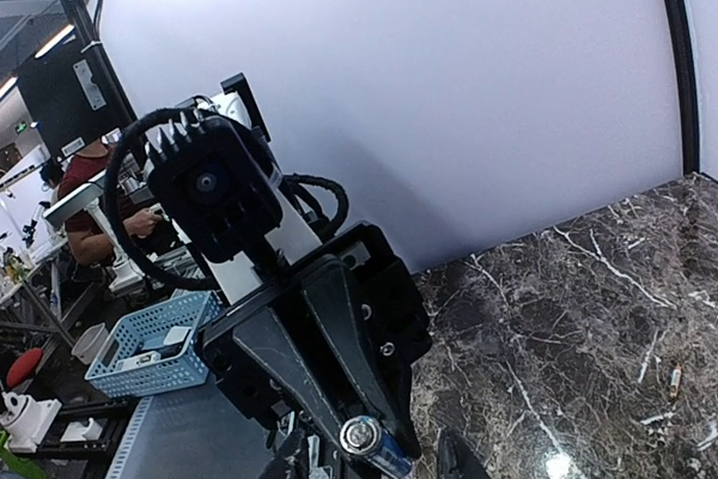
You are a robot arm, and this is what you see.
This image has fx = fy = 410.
The distance separating the tiny thin cylinder at pixel x=674, y=377 from the fingertips is 44.5 centimeters.
